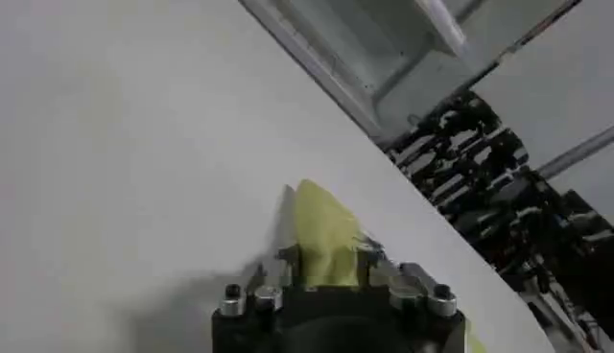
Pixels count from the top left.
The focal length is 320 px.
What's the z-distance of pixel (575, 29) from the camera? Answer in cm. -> about 141.5 centimeters
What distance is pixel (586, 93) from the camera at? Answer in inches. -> about 62.4 inches
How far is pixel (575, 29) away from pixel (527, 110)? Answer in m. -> about 0.393 meters
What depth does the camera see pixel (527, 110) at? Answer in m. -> about 1.647 meters
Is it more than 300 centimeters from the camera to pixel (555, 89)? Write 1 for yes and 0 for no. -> 0
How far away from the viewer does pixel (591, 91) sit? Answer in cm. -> about 157.9 centimeters
